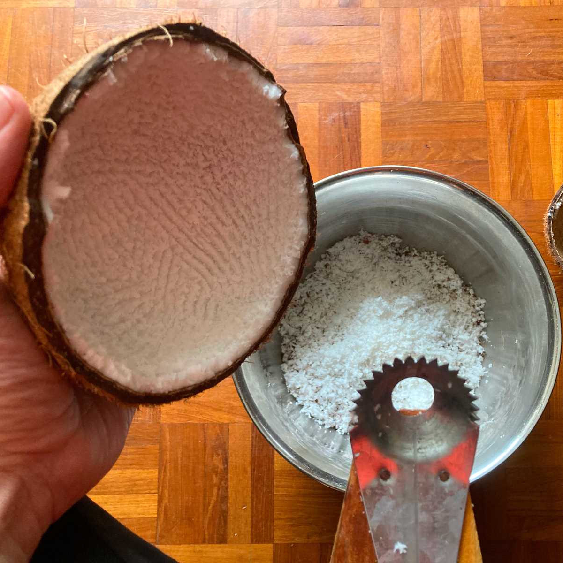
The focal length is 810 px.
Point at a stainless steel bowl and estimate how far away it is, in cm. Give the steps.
Pixel: (475, 263)
Endpoints: (286, 457), (514, 221)
Size in the image = √((514 − 286)² + (457 − 221)²) = 328 px
Actual size ≈ 24.2 cm
Depth = focal length × actual size ÷ size in the image = 810 × 24.2 ÷ 328 = 59.8 cm
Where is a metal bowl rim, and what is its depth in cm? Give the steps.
Pixel: (545, 287)
Endpoints: (293, 465), (523, 229)
Size in the image = √((523 − 293)² + (465 − 229)²) = 330 px
Actual size ≈ 22.8 cm
Depth = focal length × actual size ÷ size in the image = 810 × 22.8 ÷ 330 = 56.0 cm
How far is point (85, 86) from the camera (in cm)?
40.9
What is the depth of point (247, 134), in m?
0.49
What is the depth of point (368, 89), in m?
0.67
